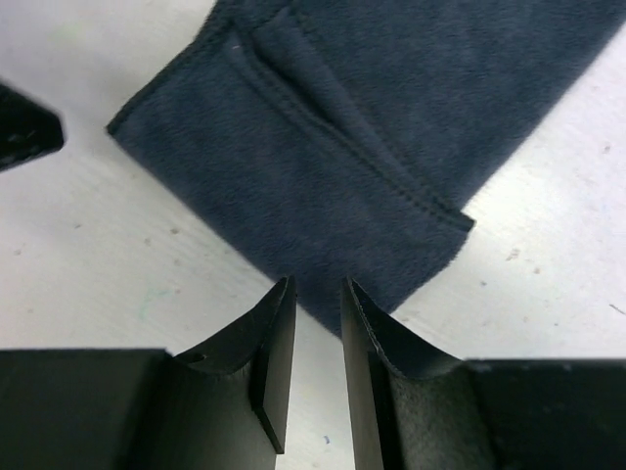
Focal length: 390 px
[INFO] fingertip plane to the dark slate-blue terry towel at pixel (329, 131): 69 mm
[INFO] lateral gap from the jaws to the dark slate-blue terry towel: right 5 mm
